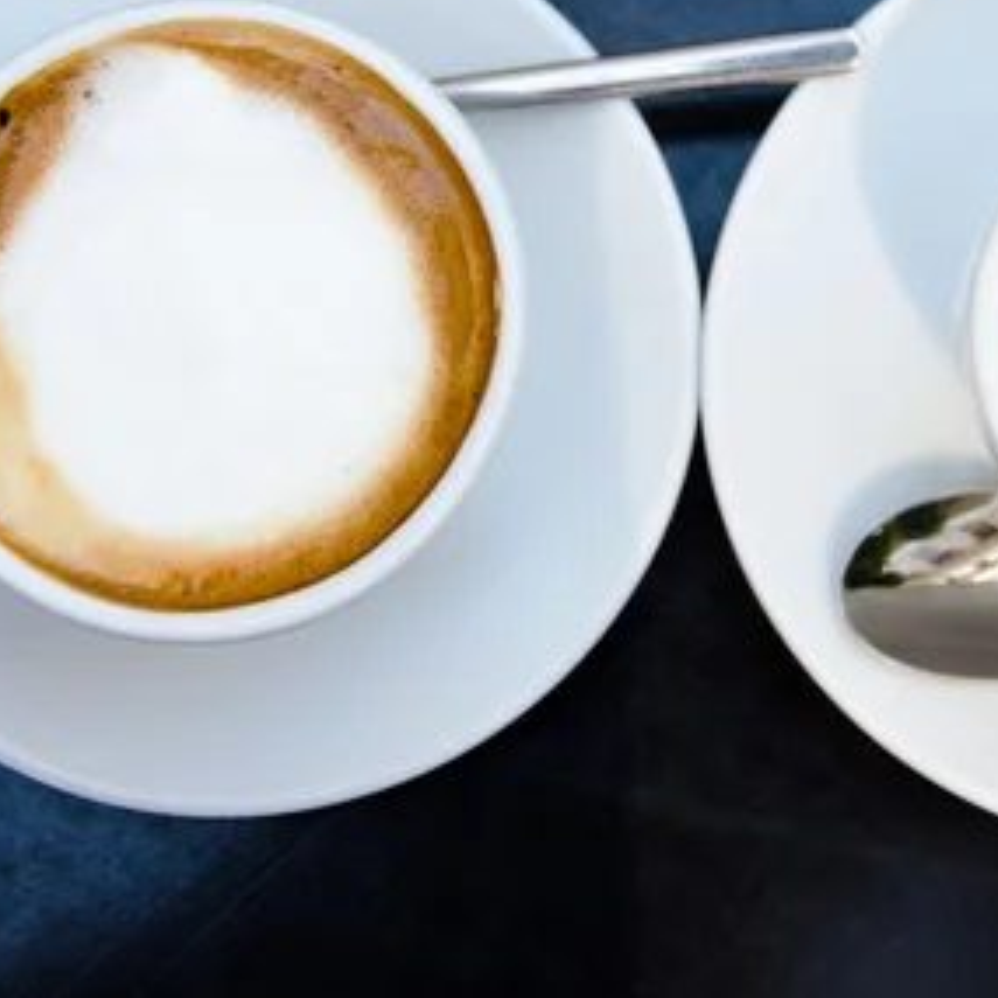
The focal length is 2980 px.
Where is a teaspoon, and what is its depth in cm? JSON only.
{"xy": [663, 71], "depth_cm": 41.0}
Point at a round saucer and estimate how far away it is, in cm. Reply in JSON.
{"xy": [908, 414], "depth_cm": 40.7}
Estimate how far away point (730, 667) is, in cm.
44.1
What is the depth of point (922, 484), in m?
0.41
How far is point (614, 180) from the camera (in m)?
0.41
